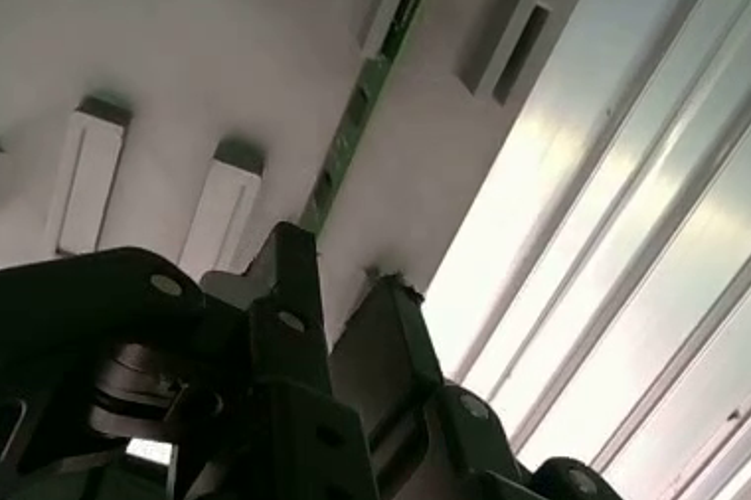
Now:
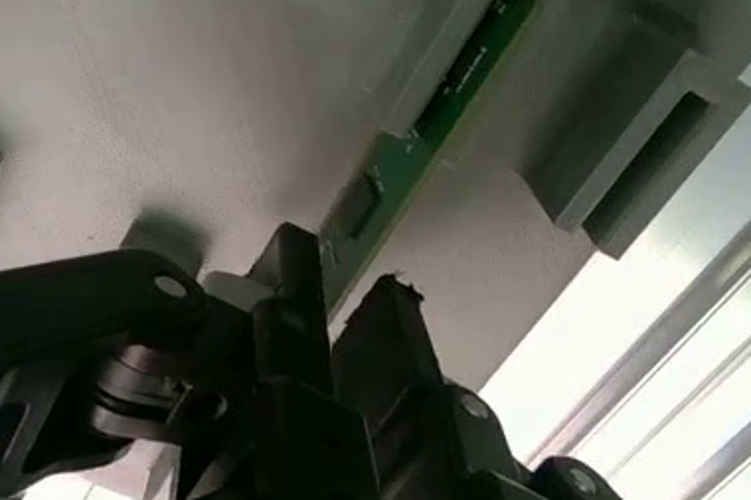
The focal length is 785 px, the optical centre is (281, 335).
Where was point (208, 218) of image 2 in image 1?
[264, 136]
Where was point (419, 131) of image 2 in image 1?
[384, 54]
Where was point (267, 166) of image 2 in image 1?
[298, 95]
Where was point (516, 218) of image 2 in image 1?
[460, 105]
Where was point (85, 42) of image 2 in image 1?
[179, 34]
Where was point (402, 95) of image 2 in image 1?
[370, 34]
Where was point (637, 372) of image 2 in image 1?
[565, 203]
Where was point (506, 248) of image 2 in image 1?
[457, 125]
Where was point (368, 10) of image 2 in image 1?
out of view
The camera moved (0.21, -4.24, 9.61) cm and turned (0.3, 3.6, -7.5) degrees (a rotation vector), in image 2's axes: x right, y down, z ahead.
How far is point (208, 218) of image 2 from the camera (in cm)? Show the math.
In image 1: (264, 136)
Lens distortion: small
Without the rotation = (264, 136) rotated by (-0.3, -3.6, 7.5) degrees = (241, 136)
Parallax in y = 136 − 218 = -82 px
Pixels from centre = 136 − 335 = -199 px
Depth = (focal length × move down − pixels from centre × move ahead) / parallax = (785 × (-4.24) − (-199) × 9.61) / (-82) = (-3328.4 − (-1912.39)) / (-82) = -1416.01 / (-82) = 17.3 cm
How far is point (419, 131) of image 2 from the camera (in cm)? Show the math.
In image 1: (384, 54)
Lens distortion: small
Without the rotation = (384, 54) rotated by (-0.3, -3.6, 7.5) degrees = (369, 73)
Parallax in y = 73 − 131 = -58 px
Pixels from centre = 73 − 335 = -262 px
Depth = (focal length × move down − pixels from centre × move ahead) / parallax = (785 × (-4.24) − (-262) × 9.61) / (-58) = (-3328.4 − (-2517.82)) / (-58) = -810.58 / (-58) = 14.0 cm
